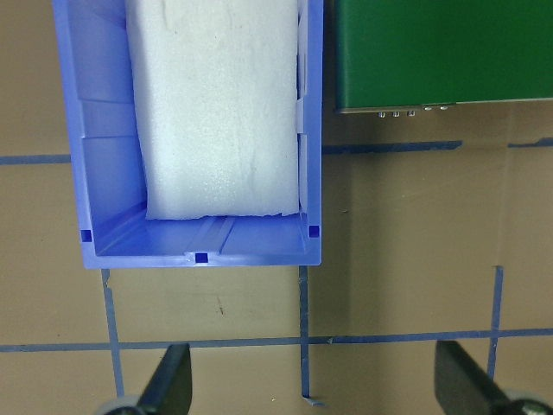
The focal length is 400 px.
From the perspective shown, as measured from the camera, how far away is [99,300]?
49.8 centimetres

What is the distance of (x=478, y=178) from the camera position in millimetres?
467

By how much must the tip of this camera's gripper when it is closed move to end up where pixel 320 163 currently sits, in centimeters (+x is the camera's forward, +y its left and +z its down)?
(16.1, -2.1, -9.4)

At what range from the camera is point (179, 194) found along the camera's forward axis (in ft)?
1.421

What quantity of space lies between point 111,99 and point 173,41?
88 millimetres

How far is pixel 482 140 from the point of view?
458 millimetres

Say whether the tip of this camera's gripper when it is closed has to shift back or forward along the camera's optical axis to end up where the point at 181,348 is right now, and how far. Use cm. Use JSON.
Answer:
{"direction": "back", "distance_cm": 2.0}

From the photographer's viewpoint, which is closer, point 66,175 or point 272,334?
point 66,175

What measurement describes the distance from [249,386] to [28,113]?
0.423 metres

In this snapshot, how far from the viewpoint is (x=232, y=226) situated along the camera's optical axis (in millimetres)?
417

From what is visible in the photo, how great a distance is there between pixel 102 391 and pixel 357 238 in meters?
0.387

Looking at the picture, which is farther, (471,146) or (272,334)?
(272,334)

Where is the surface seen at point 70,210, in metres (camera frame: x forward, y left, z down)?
(0.474, 0.246, 0.002)

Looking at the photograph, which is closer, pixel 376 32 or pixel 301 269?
pixel 376 32

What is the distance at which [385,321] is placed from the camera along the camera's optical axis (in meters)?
0.505

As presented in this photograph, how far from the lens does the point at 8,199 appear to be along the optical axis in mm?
471

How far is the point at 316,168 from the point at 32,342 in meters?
0.443

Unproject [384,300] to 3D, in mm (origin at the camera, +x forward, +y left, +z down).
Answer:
(499, -132, 114)

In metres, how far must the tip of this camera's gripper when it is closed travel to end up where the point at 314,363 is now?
0.386

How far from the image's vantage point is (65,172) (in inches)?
18.28

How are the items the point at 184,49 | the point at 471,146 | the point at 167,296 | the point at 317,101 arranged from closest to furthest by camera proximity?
the point at 317,101, the point at 184,49, the point at 471,146, the point at 167,296

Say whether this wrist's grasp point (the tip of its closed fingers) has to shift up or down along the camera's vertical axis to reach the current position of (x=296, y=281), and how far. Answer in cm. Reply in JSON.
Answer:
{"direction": "down", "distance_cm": 3.2}

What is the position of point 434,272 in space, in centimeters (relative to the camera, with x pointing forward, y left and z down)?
(49.2, -19.1, 7.8)

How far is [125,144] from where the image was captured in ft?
1.308

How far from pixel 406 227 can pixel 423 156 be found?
86 millimetres

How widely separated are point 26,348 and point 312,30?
1.689 ft

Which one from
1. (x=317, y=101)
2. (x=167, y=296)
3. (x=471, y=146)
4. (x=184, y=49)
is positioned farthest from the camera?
(x=167, y=296)
